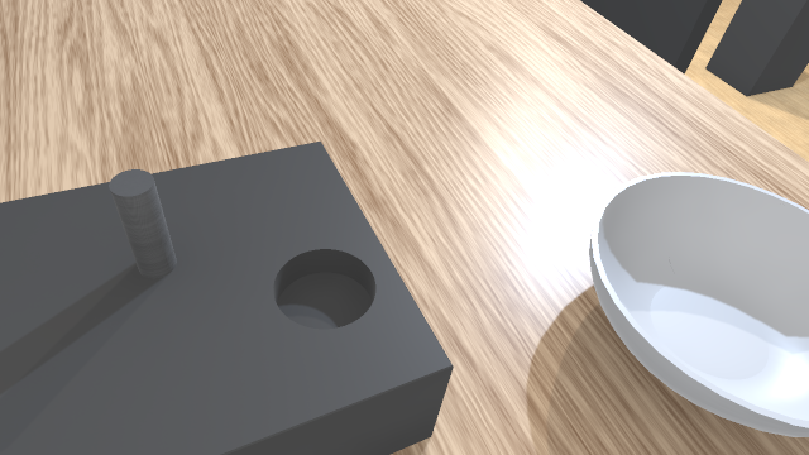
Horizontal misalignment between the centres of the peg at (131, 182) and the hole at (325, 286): 6 cm
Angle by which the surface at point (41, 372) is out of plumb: 90°
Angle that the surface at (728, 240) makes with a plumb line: 45°
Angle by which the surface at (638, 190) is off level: 75°
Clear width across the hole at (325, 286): 4 cm
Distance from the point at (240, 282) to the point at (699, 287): 24 cm
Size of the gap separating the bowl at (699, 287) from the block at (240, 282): 8 cm
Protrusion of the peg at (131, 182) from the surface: 4 cm
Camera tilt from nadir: 45°
